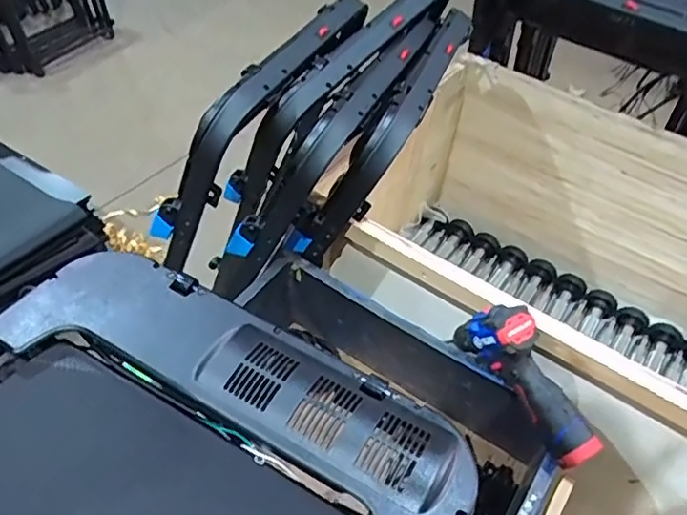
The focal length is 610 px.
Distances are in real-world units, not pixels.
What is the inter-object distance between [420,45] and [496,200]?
2.126 ft

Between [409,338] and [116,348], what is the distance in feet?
1.357

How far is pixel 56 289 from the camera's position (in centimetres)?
62.6

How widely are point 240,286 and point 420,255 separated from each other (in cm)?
50.5

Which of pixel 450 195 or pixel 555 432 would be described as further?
pixel 450 195

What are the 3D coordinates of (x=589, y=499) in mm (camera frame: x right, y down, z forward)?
(382, 376, 944)

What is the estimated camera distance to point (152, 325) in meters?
0.606

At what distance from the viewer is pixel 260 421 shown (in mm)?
539

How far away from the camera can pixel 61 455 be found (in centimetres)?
51.8

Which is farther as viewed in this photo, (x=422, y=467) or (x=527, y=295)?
(x=527, y=295)

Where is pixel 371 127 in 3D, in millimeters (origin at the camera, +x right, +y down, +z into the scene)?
(37, -171, 797)

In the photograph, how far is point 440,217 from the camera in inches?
56.86

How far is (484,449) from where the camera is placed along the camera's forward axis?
89.6 centimetres

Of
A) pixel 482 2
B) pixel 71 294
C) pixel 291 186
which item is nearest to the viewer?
pixel 71 294

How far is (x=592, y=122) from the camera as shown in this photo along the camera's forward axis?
1.185m

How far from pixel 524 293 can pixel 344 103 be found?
0.761 m

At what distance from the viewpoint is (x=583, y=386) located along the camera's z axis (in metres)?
0.795

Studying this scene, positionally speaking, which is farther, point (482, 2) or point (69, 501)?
point (482, 2)

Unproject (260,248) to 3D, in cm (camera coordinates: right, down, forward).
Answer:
(-12.0, -1.3, 87.2)

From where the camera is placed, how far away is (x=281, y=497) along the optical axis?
525mm

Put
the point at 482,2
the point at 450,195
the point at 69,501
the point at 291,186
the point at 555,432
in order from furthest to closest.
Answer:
the point at 450,195
the point at 482,2
the point at 291,186
the point at 555,432
the point at 69,501

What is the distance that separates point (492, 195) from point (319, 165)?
790 millimetres

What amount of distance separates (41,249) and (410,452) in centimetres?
146.4
